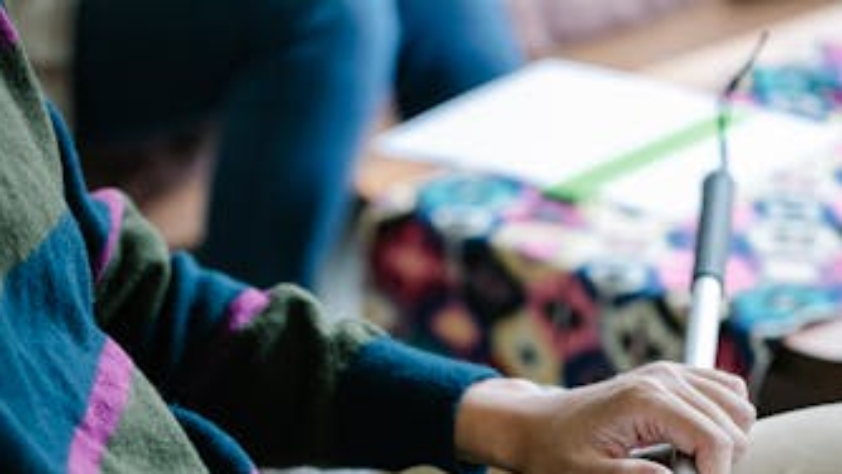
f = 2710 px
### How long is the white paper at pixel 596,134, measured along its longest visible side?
0.38 meters

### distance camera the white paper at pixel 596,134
2.34 meters

